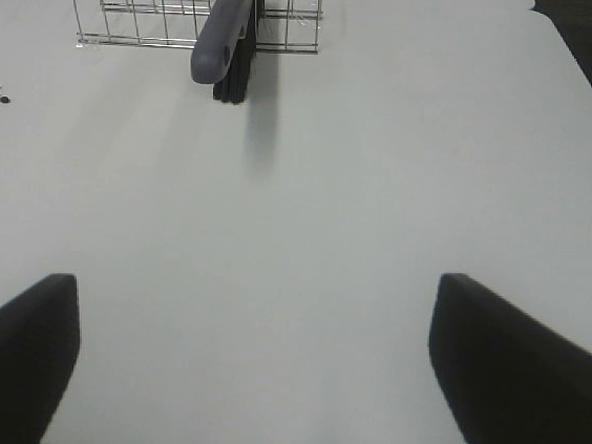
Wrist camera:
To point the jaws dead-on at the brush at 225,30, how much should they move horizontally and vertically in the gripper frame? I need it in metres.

0.019 to the left; 0.027 up

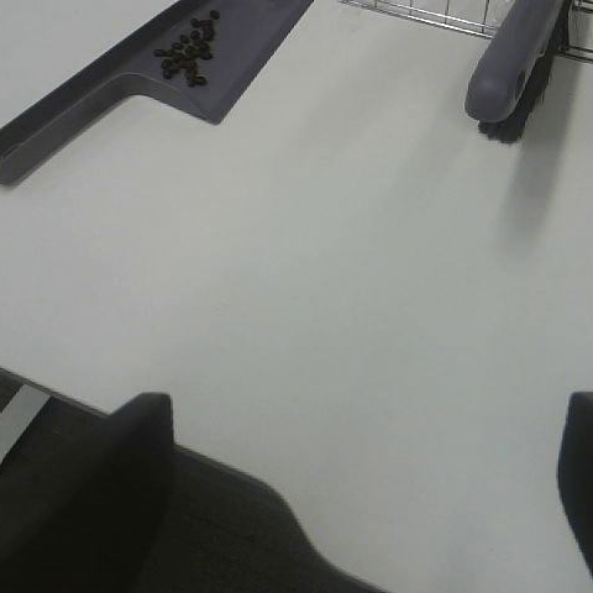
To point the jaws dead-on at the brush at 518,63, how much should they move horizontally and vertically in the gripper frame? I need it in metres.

0.091 to the right; 0.058 up

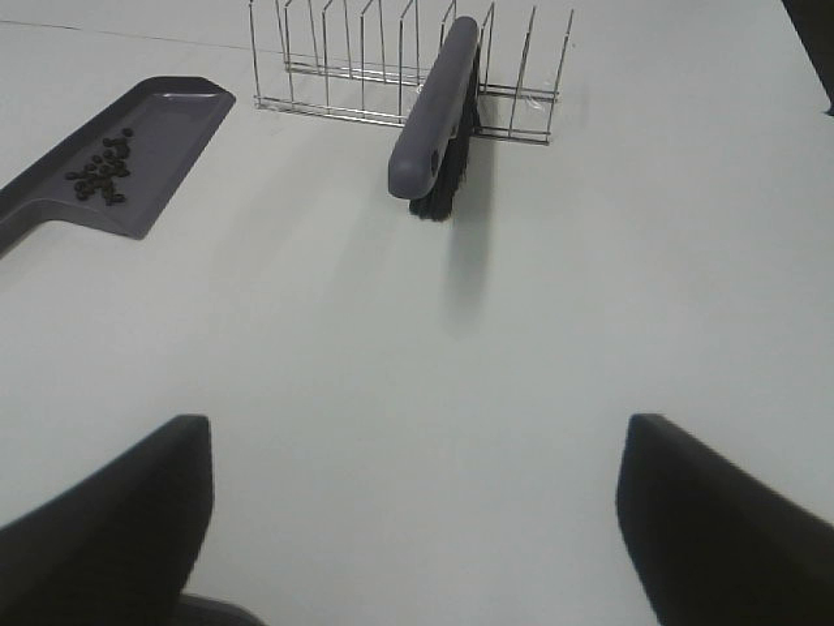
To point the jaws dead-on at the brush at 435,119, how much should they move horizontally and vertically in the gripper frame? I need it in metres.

0.019 to the right; 0.026 up

